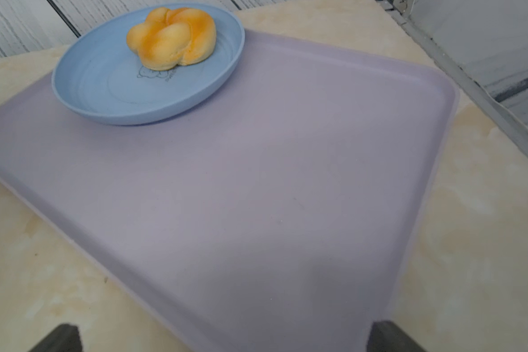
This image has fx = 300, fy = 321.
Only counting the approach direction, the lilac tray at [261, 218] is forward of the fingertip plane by 9 cm.
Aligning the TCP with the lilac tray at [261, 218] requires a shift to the right.
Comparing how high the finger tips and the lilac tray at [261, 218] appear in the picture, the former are lower.
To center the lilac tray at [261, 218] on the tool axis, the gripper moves 2 cm right and 3 cm down.
